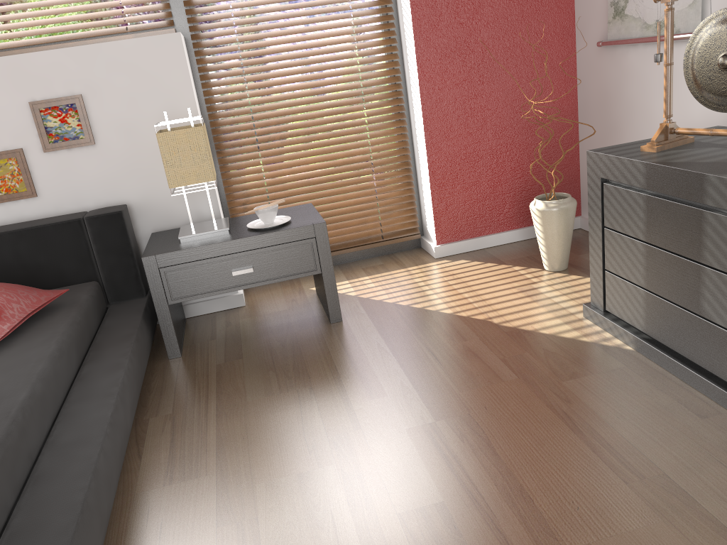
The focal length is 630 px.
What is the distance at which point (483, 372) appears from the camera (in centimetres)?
202

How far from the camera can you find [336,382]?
6.86 ft

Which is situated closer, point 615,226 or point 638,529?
point 638,529

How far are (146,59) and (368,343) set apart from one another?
1.45 m

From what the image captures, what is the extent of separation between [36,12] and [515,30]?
6.92 ft

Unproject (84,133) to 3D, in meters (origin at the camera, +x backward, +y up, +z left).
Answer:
(-2.56, 0.56, 1.14)

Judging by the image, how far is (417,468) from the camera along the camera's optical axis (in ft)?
5.27

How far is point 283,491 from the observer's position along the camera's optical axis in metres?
1.59

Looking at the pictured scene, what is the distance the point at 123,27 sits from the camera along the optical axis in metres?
2.75

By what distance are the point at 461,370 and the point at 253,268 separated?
0.90 meters

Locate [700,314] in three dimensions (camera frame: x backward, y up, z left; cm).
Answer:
(-171, -11, -91)

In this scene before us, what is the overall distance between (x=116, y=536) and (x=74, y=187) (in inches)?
63.0

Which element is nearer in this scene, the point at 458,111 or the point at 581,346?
the point at 581,346

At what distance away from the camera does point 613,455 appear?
1545 millimetres

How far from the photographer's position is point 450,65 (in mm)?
2916

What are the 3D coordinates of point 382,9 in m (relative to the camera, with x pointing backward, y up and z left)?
(-2.96, 1.24, -0.09)

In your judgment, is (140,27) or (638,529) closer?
(638,529)

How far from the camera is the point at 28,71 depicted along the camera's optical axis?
2461 mm

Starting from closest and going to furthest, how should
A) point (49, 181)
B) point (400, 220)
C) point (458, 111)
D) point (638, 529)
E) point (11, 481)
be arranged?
point (638, 529) < point (11, 481) < point (49, 181) < point (458, 111) < point (400, 220)

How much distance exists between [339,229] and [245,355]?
104cm

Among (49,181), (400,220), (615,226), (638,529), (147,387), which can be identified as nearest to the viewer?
(638,529)

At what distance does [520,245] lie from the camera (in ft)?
10.4

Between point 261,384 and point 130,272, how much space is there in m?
0.84
